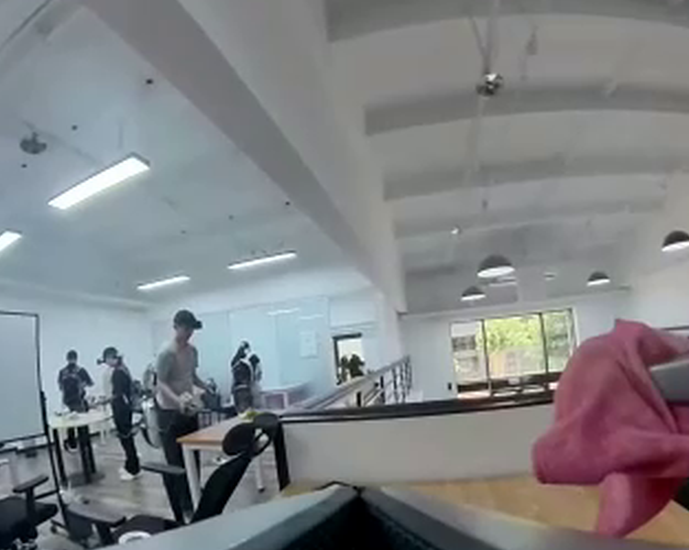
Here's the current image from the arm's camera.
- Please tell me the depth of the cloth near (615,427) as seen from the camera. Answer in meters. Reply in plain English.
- 0.14 m.
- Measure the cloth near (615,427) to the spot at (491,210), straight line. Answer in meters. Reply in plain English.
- Straight line: 6.32 m.
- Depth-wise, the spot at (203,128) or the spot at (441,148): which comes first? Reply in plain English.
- It's the spot at (203,128).
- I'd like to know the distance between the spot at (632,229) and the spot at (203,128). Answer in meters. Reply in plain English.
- Looks like 7.89 m.
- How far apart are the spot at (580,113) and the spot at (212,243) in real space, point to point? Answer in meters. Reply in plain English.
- Just about 6.20 m.
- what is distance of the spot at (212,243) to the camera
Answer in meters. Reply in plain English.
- 6.21 m, roughly.
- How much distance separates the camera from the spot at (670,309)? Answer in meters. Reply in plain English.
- Approximately 4.68 m.
